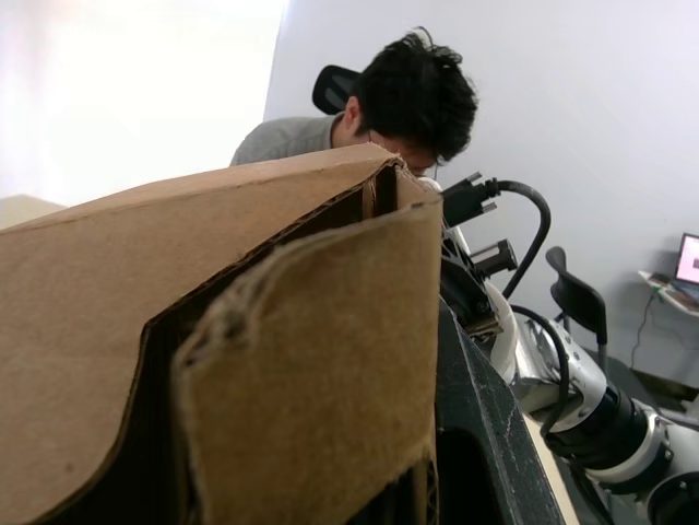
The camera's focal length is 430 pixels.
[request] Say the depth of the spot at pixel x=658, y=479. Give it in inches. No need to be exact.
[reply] 11 inches
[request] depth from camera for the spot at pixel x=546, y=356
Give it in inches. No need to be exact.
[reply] 11 inches
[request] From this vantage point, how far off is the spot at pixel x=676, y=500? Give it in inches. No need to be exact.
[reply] 11 inches
